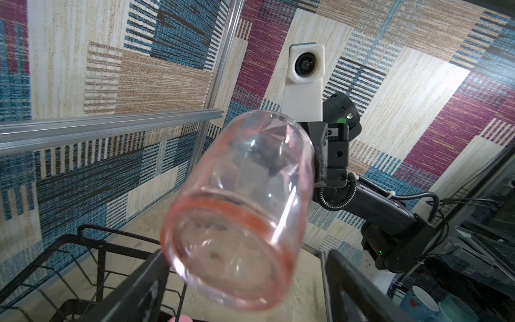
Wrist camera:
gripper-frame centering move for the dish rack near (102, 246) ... Left: 9.2 inches, down: 6.7 inches.
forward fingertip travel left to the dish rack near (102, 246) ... 5.6 inches.
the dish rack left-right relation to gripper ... Left.
